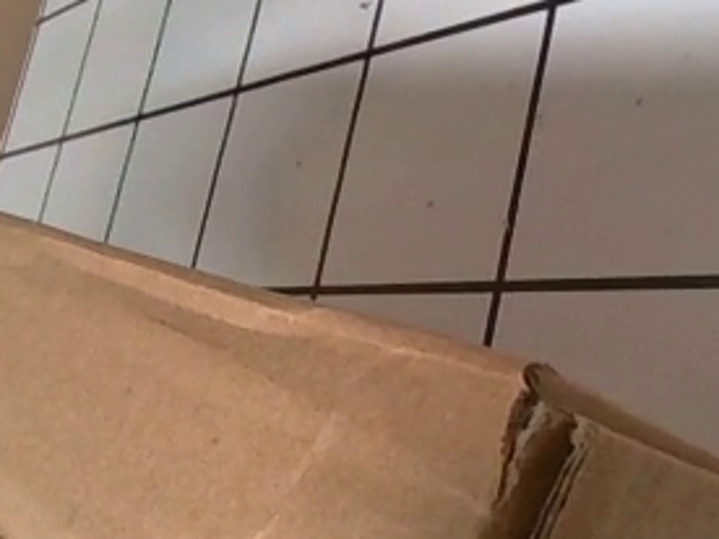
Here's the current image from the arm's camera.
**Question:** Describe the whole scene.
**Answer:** Brown corrugated cardboard, apparently part of a box, fills the lower part of the view, with a gap between two pieces at the lower right. Behind it is a surface of pale tiles separated by dark lines, with a few small dark specks on it.

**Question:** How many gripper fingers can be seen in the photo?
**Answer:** None are visible.

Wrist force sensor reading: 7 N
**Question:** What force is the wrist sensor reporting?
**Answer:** 7 N

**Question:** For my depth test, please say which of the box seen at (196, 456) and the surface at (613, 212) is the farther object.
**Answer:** the surface at (613, 212)

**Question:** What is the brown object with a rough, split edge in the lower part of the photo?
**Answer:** It is part of a cardboard box.

